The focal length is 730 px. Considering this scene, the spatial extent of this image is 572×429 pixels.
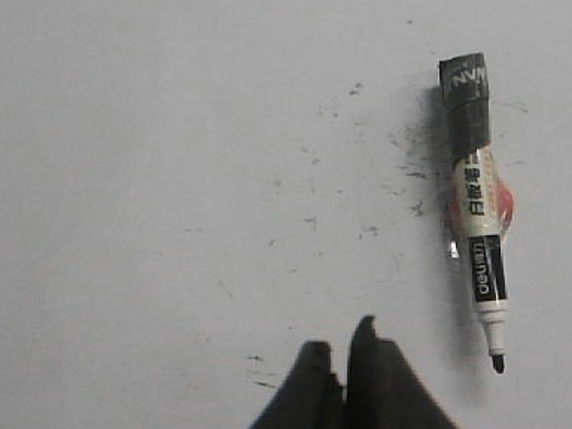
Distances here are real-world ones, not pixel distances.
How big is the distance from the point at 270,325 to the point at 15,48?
0.612 ft

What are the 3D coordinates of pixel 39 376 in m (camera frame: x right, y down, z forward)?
(-0.116, 0.077, 0.360)

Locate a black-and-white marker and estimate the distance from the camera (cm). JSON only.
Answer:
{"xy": [478, 224], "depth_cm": 30.7}

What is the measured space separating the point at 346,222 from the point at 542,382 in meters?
0.12

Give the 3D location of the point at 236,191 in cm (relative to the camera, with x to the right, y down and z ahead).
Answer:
(-2.4, -1.1, 35.3)

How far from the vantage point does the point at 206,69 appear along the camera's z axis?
362 millimetres

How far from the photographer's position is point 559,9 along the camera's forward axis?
0.34 metres

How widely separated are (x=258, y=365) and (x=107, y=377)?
0.07 metres

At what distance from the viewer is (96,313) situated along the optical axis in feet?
1.18

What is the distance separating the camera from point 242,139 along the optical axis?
0.36 metres

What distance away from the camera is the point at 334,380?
4.48 inches

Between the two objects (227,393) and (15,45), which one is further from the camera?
(15,45)

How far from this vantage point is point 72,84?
0.37 metres

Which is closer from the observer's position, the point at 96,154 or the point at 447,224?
the point at 447,224

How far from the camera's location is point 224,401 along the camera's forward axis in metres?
0.34

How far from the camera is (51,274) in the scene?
364 mm

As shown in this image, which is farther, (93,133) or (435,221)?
(93,133)
